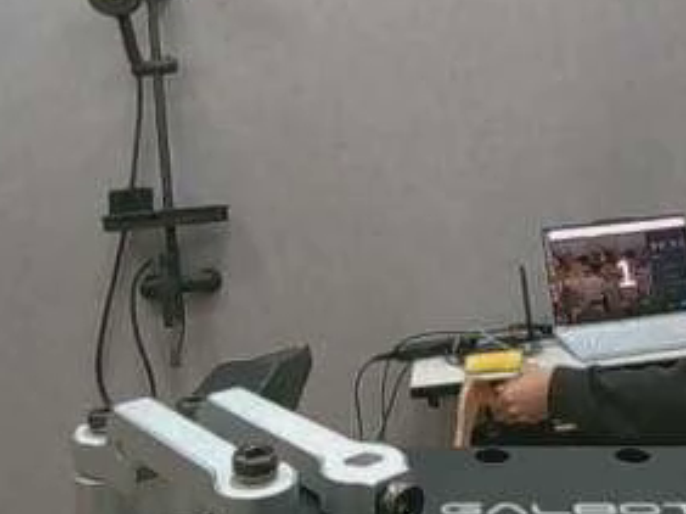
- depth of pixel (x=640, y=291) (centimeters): 212.3
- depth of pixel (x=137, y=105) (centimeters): 242.2
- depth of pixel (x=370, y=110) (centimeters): 236.5
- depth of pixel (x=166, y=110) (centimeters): 237.3
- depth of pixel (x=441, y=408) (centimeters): 239.6
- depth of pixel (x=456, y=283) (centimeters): 237.6
